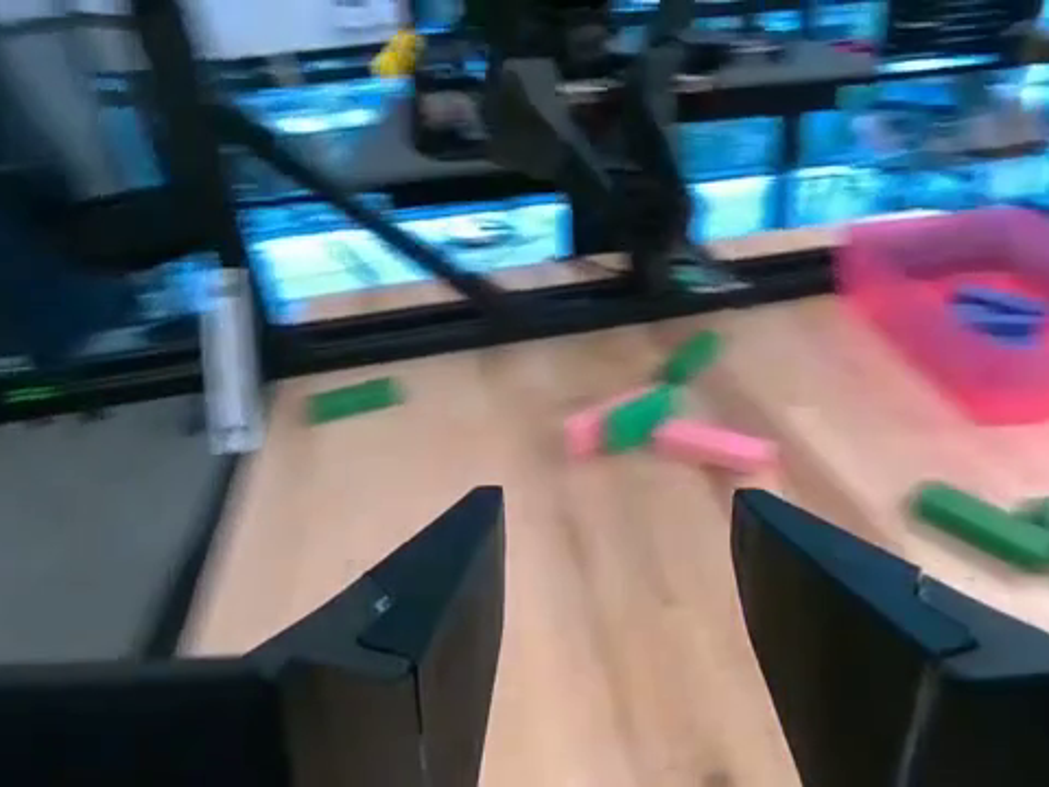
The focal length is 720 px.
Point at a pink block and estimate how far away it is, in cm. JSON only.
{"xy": [689, 440], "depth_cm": 48.7}
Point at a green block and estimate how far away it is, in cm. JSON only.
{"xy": [1019, 543], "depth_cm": 38.2}
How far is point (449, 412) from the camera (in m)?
0.565
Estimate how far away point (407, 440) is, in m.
0.536
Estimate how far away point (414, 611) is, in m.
0.068
